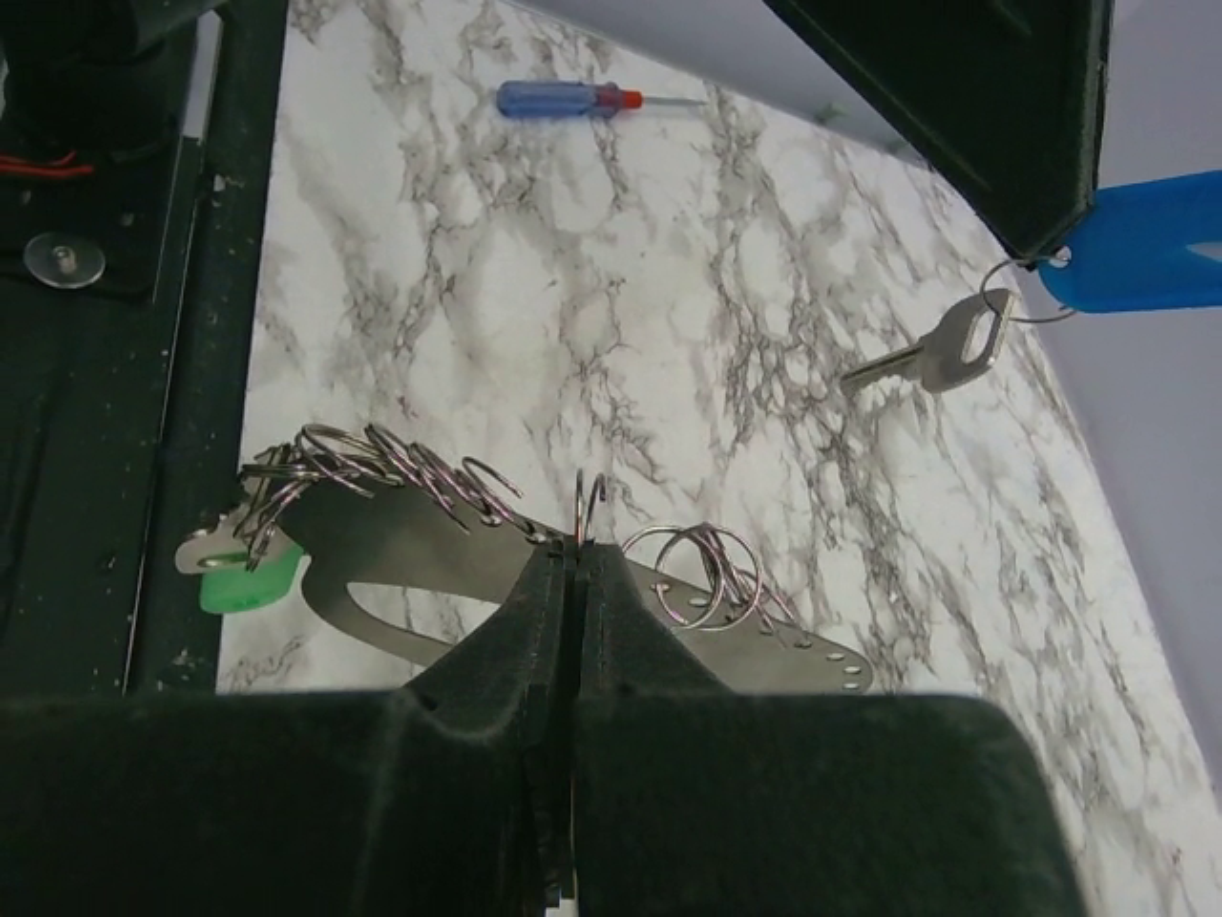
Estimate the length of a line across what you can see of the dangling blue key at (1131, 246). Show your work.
Real span ≈ 2.1 cm
Edge pixels: (1128, 186), (1135, 310)
Span in the image = √((1135 − 1128)² + (310 − 186)²) = 124 px
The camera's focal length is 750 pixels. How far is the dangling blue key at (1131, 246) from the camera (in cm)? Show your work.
Distance = focal length × real span / span in the image = 750 × 2.1 / 124 = 12.7 cm
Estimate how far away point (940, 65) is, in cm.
13.4
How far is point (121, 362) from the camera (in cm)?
33.5
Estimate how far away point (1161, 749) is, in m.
0.567
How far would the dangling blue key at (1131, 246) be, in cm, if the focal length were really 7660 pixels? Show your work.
Distance = focal length × real span / span in the image = 7660 × 2.1 / 124 = 129.7 cm
